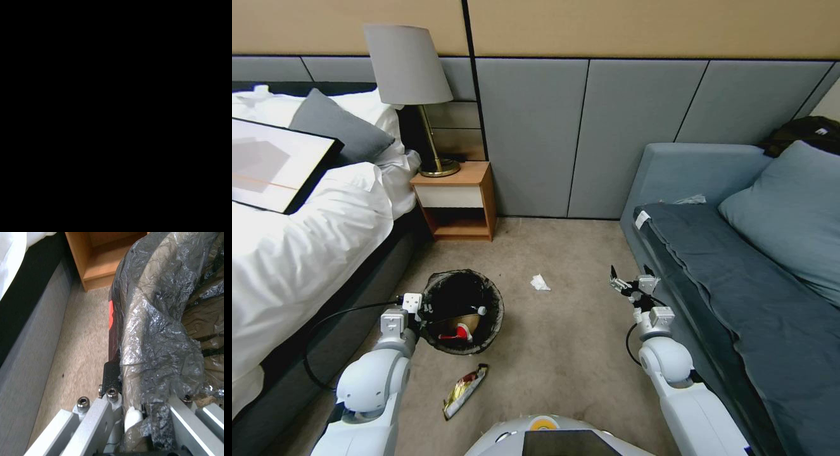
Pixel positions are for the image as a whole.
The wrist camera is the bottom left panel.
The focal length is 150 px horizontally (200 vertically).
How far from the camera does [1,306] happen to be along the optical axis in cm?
44.6

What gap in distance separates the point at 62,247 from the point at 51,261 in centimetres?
13.3

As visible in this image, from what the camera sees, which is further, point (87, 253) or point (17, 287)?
point (87, 253)

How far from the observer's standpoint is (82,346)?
69.0 centimetres

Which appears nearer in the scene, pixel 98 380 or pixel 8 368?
pixel 8 368

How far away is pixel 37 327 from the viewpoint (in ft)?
1.966

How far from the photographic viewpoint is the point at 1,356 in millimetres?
458

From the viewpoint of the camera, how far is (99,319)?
0.751 m

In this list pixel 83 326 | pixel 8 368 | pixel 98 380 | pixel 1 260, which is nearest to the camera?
pixel 1 260

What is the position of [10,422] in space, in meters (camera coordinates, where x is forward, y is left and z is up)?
(0.460, 0.309, -0.179)

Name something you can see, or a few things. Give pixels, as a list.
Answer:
- crinkled black bag [157,334]

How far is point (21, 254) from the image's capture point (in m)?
0.426

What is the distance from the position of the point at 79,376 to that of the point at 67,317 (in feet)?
1.038

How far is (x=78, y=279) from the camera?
3.275 ft

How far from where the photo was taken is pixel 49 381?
2.096 ft

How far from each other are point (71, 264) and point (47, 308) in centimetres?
40.0

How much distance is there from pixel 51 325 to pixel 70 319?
0.135 meters

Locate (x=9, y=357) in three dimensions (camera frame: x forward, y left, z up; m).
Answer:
(0.486, 0.330, -0.033)
